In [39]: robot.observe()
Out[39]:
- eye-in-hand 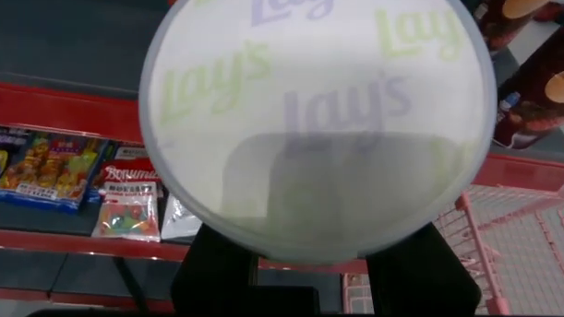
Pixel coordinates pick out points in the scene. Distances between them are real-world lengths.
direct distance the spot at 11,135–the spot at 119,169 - 26.8 centimetres
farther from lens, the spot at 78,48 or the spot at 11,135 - The spot at 11,135
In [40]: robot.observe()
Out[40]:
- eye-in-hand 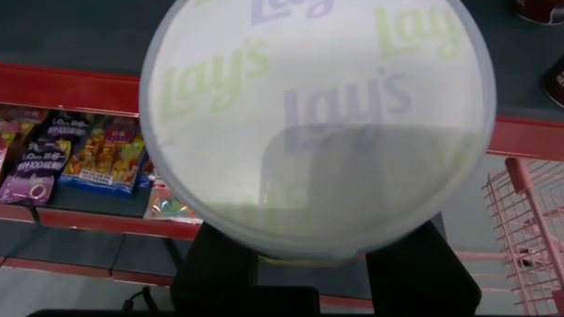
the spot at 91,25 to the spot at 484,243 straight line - 140.7 centimetres
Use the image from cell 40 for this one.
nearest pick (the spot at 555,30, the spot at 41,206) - The spot at 555,30
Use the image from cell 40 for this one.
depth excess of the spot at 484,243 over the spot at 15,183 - 53.4 centimetres
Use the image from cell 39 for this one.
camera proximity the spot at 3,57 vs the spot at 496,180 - The spot at 3,57
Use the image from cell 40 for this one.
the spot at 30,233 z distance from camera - 100.5 centimetres
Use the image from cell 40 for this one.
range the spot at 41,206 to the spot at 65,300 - 56.6 centimetres
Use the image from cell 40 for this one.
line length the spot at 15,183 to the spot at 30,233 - 47.7 centimetres
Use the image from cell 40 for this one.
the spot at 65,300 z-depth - 100.9 centimetres
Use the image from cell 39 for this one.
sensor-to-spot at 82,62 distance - 28.5 centimetres
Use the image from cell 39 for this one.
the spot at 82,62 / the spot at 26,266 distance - 94.0 centimetres
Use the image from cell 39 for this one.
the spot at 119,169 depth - 64.0 centimetres
